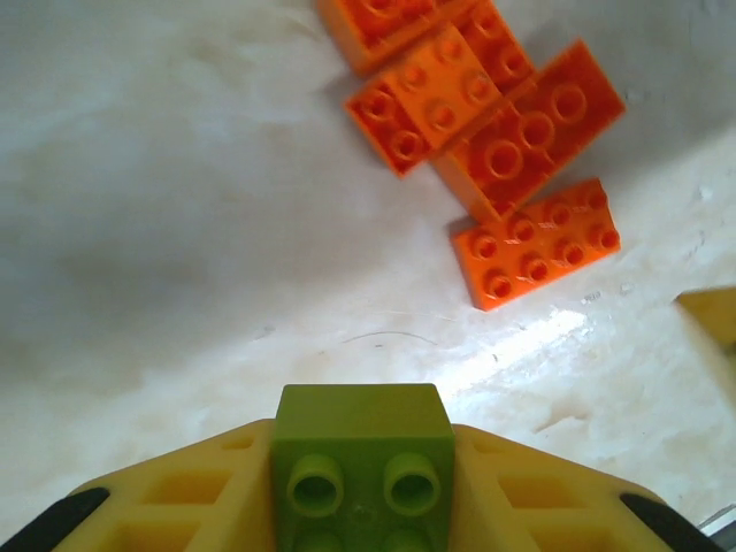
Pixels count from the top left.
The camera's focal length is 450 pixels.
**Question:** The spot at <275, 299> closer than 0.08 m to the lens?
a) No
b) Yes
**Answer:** a

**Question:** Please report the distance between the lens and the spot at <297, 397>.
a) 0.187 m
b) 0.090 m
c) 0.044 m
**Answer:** b

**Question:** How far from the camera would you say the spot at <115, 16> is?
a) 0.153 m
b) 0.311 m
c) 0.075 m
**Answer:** a

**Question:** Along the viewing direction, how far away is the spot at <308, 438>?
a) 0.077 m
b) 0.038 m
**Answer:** a

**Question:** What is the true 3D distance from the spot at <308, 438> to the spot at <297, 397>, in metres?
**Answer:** 0.014 m

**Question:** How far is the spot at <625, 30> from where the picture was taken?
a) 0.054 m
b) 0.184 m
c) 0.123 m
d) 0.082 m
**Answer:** b

